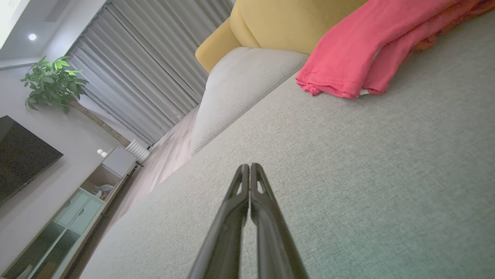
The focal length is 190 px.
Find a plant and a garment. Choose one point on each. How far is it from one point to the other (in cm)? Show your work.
Plant: at (54, 82), depth ~ 239.1 cm
Garment: at (389, 28), depth ~ 19.3 cm
Gap across the image ~ 281.0 cm
Depth gap = 239.1 - 19.3 = 219.8 cm
Total distance = sqrt(gap across the image**2 + depth gap**2) = sqrt(281.0**2 + 219.8**2) = 356.8 cm
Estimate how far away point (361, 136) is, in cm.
19.0
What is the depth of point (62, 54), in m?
2.940
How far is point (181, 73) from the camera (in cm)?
337.9
